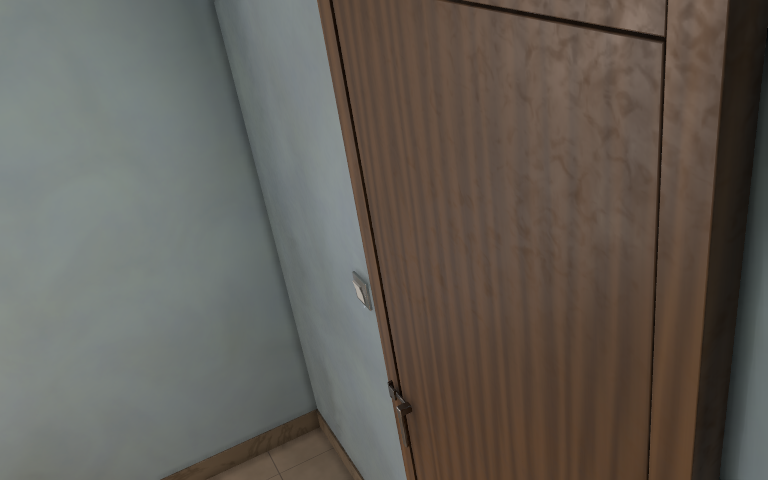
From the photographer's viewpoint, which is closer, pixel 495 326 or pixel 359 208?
pixel 495 326

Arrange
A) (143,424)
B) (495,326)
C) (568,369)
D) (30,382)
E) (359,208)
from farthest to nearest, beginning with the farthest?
(143,424)
(30,382)
(359,208)
(495,326)
(568,369)

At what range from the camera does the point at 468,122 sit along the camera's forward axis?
1.03 metres

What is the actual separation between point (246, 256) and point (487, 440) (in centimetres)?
158.3

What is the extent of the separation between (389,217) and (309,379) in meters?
1.82

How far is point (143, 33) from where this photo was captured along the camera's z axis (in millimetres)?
2282

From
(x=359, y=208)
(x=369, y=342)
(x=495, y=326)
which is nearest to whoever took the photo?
(x=495, y=326)

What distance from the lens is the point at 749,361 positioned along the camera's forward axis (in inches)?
29.85

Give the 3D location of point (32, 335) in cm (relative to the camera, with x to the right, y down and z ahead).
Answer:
(-122.1, 33.2, 248.4)

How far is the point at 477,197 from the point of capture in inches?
42.45

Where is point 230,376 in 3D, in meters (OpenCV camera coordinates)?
(-0.626, 0.556, 2.914)

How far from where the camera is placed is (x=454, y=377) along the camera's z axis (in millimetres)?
1418

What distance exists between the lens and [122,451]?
281.7 cm

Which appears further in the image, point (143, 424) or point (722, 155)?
point (143, 424)

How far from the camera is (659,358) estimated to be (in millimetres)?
812

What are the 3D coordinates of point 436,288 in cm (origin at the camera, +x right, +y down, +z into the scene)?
(9.9, 9.1, 134.5)

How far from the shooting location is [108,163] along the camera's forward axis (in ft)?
7.82

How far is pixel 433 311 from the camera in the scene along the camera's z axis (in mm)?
1398

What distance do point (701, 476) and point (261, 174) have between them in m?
1.99

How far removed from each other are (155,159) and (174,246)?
1.098 feet

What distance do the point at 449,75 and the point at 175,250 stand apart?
5.948 ft

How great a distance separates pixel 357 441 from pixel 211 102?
1.33m

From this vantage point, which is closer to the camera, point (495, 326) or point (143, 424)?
point (495, 326)
